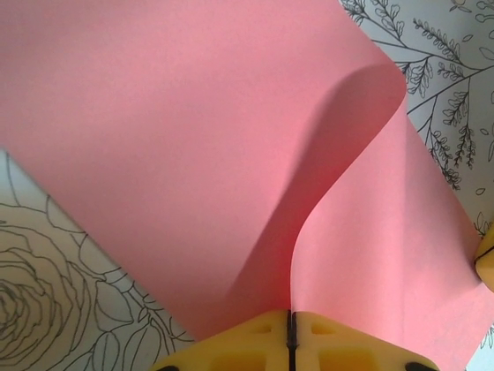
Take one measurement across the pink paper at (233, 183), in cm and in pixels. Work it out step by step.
Physical size ~ 12.4 cm
Edges: (39, 183), (445, 183)
Apparent size = 445 - 39 = 406 px
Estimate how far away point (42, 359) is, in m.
0.075
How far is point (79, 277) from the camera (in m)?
0.078
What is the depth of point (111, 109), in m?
0.081
